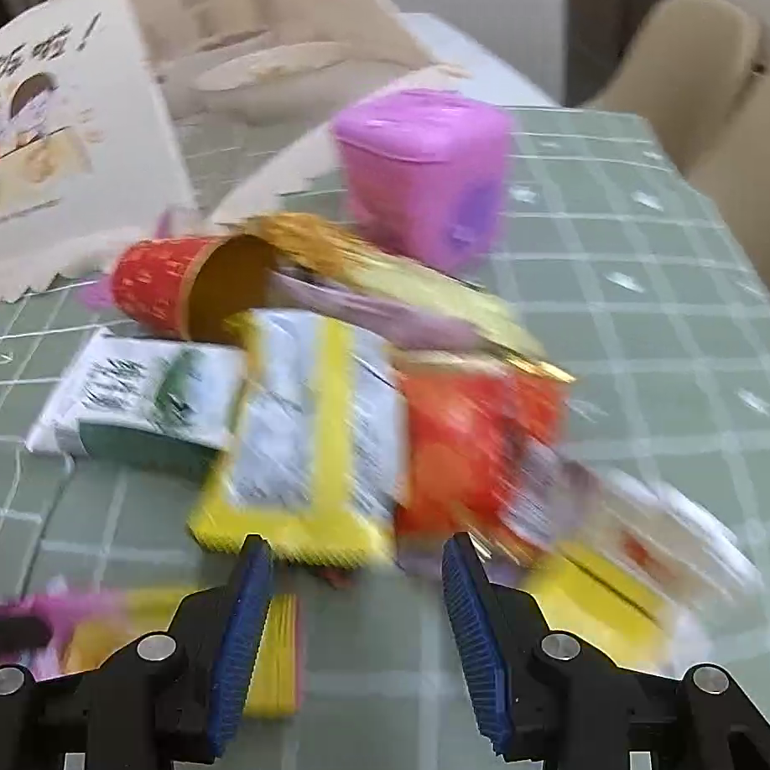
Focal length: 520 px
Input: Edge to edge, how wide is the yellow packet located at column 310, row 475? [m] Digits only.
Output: 0.064
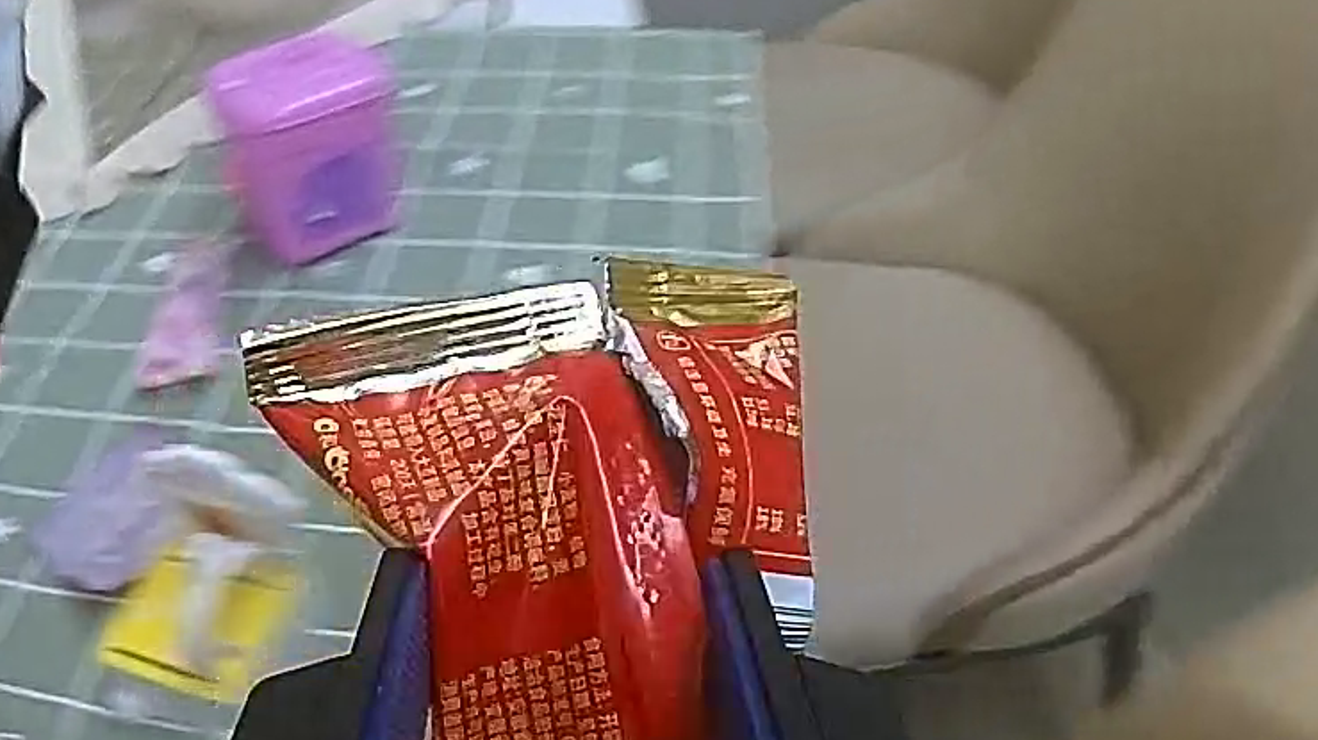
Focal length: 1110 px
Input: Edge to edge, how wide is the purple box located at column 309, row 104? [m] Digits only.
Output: 0.084
